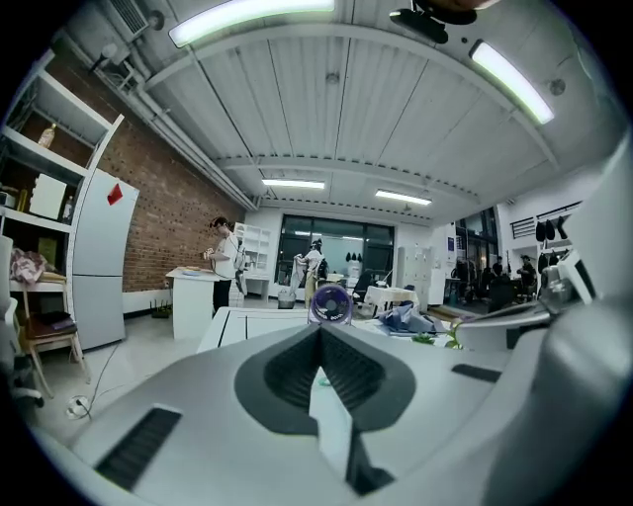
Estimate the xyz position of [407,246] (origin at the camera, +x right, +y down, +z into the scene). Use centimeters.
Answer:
(242.5, -14.5, 364.9)

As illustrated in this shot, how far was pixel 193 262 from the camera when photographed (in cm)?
231.7

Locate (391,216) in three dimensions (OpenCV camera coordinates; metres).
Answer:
(2.195, -1.047, 4.128)

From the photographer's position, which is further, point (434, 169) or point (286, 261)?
point (286, 261)

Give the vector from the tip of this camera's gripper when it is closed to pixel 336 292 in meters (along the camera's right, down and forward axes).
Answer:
(0.065, 0.097, 0.435)

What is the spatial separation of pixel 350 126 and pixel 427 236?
4039mm

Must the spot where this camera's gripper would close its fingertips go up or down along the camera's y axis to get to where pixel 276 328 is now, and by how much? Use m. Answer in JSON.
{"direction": "down", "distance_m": 0.221}

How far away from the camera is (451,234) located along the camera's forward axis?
4057 mm

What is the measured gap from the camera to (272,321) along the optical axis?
55.0cm

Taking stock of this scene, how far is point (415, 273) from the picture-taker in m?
3.56

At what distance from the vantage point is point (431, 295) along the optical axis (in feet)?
11.82

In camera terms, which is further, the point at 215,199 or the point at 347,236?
the point at 347,236

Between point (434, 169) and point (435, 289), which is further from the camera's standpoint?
point (435, 289)

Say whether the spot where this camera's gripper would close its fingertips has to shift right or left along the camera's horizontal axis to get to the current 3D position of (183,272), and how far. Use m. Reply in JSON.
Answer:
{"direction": "left", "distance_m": 1.598}

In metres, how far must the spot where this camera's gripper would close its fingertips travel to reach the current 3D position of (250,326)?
0.48

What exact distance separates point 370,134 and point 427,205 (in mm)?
2695

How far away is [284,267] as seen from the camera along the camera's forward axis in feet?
13.83

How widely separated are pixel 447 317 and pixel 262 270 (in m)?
4.70

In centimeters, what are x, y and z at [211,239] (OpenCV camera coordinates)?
(-222.7, -25.9, 275.0)

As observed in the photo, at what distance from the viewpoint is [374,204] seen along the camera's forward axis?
3.81m

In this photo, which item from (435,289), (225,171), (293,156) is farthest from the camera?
(435,289)

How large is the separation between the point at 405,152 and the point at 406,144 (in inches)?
6.81

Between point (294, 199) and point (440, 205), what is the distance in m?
3.94

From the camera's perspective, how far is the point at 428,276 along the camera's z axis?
354.9 cm

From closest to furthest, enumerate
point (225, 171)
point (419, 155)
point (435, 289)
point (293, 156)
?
point (419, 155)
point (293, 156)
point (225, 171)
point (435, 289)

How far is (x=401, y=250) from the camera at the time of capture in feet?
12.64

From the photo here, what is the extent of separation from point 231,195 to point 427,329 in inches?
152.14
